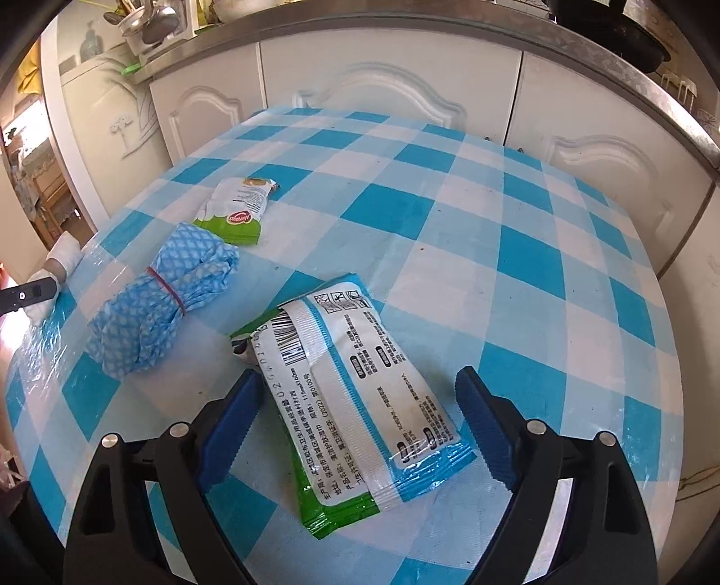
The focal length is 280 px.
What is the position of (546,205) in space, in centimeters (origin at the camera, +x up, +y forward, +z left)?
(9.3, 22.3, -18.6)

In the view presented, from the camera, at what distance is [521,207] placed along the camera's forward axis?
0.215 m

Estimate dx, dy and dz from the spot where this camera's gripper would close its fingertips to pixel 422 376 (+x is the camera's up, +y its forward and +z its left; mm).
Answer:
(0, -6, -27)

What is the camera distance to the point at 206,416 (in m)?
0.074

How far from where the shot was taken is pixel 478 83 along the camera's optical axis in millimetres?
268

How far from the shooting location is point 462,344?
0.134 m

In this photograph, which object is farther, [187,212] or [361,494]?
[187,212]

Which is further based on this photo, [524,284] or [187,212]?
[187,212]

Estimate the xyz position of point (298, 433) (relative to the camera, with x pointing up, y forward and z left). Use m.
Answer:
(-0.052, 0.095, 0.024)

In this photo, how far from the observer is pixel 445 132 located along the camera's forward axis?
31.9cm

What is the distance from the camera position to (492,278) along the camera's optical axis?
0.161m

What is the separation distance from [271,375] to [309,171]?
19.6cm

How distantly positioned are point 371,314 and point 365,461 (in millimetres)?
66

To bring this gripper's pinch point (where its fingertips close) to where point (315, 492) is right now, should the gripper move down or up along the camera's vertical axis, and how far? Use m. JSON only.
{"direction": "down", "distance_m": 0.037}

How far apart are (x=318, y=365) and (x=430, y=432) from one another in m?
0.053

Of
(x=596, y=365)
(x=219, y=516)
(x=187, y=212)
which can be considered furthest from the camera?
(x=187, y=212)

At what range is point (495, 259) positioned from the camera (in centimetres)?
17.1

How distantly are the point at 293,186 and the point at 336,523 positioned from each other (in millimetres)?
233

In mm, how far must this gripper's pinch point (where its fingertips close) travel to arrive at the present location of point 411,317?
39

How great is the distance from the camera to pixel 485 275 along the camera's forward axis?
16.2cm

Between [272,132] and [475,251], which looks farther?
[272,132]

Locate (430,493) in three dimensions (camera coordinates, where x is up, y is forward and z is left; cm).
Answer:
(-8.1, 9.2, -2.8)

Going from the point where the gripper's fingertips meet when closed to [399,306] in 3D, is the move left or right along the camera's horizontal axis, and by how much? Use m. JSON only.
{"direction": "right", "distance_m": 0.019}

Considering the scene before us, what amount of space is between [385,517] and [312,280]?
12.7 cm

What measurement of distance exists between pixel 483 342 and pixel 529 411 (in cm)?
4.5

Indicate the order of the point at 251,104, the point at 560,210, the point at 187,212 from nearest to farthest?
the point at 187,212 → the point at 560,210 → the point at 251,104

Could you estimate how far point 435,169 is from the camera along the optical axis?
0.798 ft
